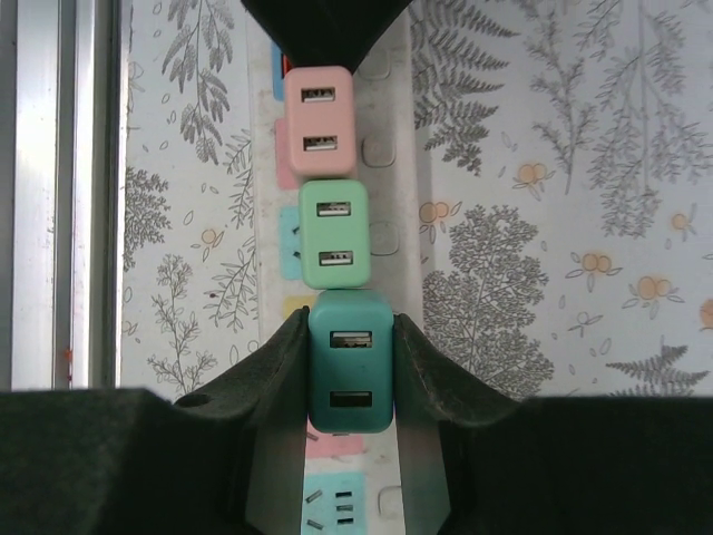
Q1. The spot at pixel 617,94 is less than 15 inches from camera, true?
A: Yes
B: No
A1. A

Q2. Depth-wise, the spot at pixel 274,64 or the spot at pixel 457,95: which comes first?
A: the spot at pixel 457,95
B: the spot at pixel 274,64
A2. B

Q3. Which is the more distant of the spot at pixel 85,334 and the spot at pixel 146,446?
A: the spot at pixel 146,446
B: the spot at pixel 85,334
A3. B

Q4. depth from camera for the spot at pixel 518,337
A: 21.3 inches
B: 14.3 inches
C: 31.9 inches
D: 9.5 inches
A4. D

